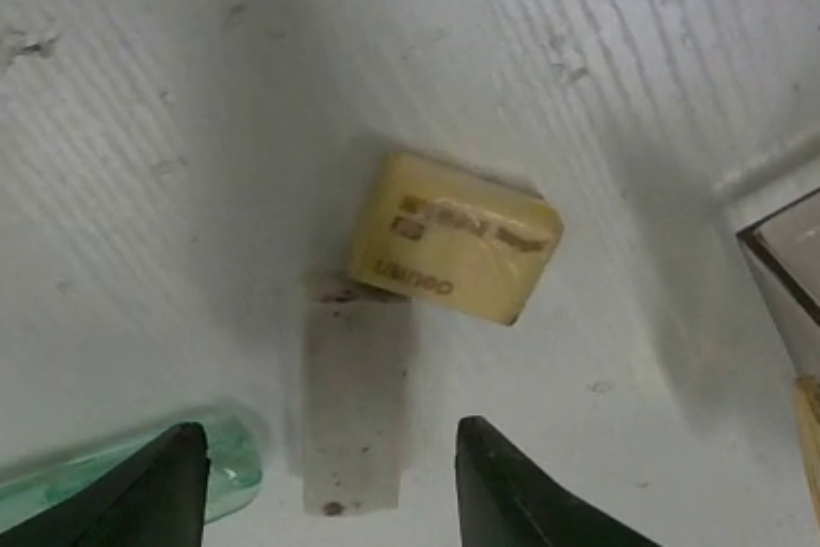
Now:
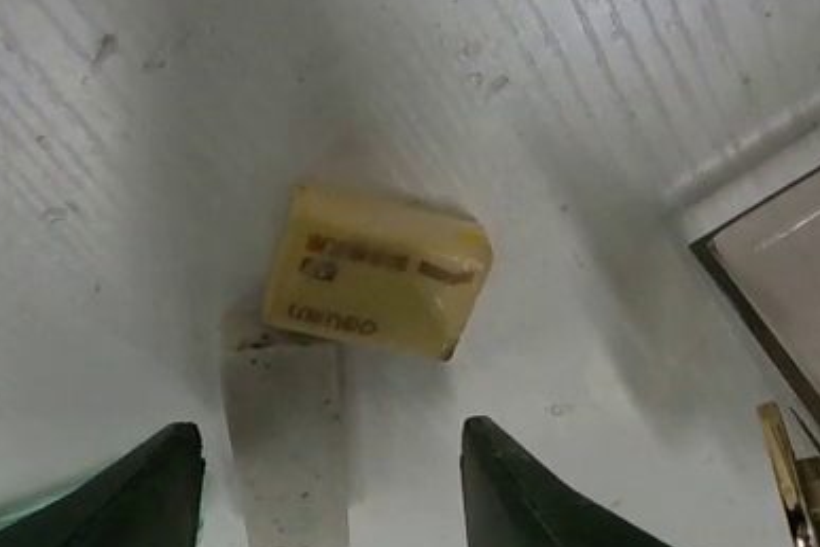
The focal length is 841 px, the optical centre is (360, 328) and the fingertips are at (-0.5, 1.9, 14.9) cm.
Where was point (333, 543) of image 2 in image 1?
[384, 502]
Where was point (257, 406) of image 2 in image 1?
[332, 358]
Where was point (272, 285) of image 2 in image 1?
[360, 242]
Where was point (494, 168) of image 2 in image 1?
[566, 151]
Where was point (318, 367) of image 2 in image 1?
[393, 324]
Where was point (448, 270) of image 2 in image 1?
[522, 238]
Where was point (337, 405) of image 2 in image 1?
[405, 362]
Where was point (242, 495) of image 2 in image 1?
[304, 448]
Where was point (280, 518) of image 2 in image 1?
[339, 471]
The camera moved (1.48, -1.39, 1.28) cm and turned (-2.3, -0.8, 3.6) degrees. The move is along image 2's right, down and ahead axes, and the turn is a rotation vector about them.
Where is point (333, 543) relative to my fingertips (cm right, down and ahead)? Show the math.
Same point in image 1: (384, 502)
Lens distortion: small
With the camera's turn undone = (384, 502) rotated by (2.3, 0.8, -3.6) degrees = (405, 465)
Shift in y = 465 − 543 = -78 px
Pixels from centre = 465 − 328 = 137 px
Depth = (focal length × move down − pixels from centre × move ahead) ÷ shift = (841 × (-1.39) − 137 × 1.28) ÷ (-78) = (-1168.99 − 175.36) ÷ (-78) = -1344.35 ÷ (-78) = 17.2 cm
Right of the camera = (x − centre x) × depth ÷ focal length = (333 − 360) × 17.2 ÷ 841 = -0.6 cm
Down from the camera = (y − centre y) × depth ÷ focal length = (543 − 328) × 17.2 ÷ 841 = 4.4 cm
From the fingertips = (right, down, depth) − fingertips = (-0.6, 4.4, 17.2) − (-0.5, 1.9, 14.9) = (-0.1, 2.5, 2.3) cm
If I closed now, would that point be between the fingertips? no
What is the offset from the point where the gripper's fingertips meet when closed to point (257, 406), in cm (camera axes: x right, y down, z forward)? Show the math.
Same point in image 1: (332, 358)
Lens distortion: small
With the camera's turn undone = (332, 358) rotated by (2.3, 0.8, -3.6) degrees = (345, 326)
Shift in x = 345 − 257 = 88 px
Pixels from centre = 345 − 360 = -15 px
Depth = (focal length × move right − pixels from centre × move ahead) ÷ shift = (841 × 1.48 − (-15) × 1.28) ÷ 88 = (1244.68 − (-19.2)) ÷ 88 = 1263.88 ÷ 88 = 14.4 cm
Right of the camera = (x − centre x) × depth ÷ focal length = (257 − 360) × 14.4 ÷ 841 = -1.8 cm
Down from the camera = (y − centre y) × depth ÷ focal length = (406 − 328) × 14.4 ÷ 841 = 1.3 cm
From the fingertips = (right, down, depth) − fingertips = (-1.8, 1.3, 14.4) − (-0.5, 1.9, 14.9) = (-1.3, -0.6, -0.5) cm
If I closed now, would that point be between the fingertips? yes
